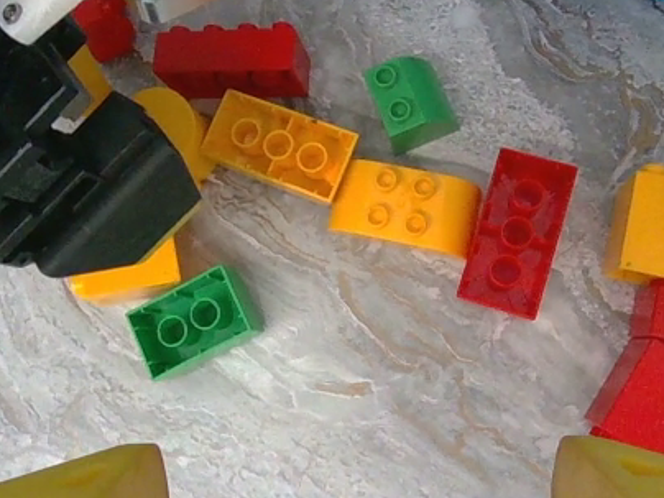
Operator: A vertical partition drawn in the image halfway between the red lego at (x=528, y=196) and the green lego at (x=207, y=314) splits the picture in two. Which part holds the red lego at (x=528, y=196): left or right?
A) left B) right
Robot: B
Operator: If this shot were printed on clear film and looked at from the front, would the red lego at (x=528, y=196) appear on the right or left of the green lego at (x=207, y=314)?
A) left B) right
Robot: B
